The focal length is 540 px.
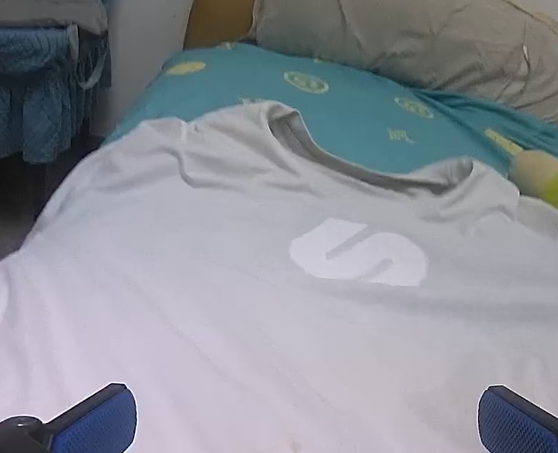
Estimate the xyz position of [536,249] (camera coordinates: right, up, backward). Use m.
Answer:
(0.239, -0.019, -0.453)

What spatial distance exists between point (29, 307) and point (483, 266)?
336 millimetres

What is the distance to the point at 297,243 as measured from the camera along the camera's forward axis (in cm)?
38.8

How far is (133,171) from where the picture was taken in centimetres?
43.3

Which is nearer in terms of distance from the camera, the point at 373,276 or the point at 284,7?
the point at 373,276

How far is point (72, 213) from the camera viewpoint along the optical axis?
38.9 cm

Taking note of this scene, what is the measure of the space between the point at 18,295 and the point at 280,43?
823 millimetres

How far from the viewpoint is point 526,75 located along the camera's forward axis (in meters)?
0.997

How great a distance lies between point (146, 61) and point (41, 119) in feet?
1.439

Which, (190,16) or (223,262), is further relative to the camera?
(190,16)

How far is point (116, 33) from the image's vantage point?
1.183 metres

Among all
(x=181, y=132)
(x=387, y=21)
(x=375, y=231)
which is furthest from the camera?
(x=387, y=21)

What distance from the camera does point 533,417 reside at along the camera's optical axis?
102 mm

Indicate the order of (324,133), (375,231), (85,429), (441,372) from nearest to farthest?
(85,429) → (441,372) → (375,231) → (324,133)

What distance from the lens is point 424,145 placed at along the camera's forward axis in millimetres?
736

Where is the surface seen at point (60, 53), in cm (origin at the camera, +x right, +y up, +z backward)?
(-36.2, 28.8, -79.6)

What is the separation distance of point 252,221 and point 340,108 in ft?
1.401

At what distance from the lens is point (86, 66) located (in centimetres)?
88.5

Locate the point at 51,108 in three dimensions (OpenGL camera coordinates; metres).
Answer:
(-0.392, 0.205, -0.842)

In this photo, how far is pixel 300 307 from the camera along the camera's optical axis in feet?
1.055

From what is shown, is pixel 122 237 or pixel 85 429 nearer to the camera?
pixel 85 429

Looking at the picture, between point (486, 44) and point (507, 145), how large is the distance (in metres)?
0.246

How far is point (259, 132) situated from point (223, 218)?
123 millimetres
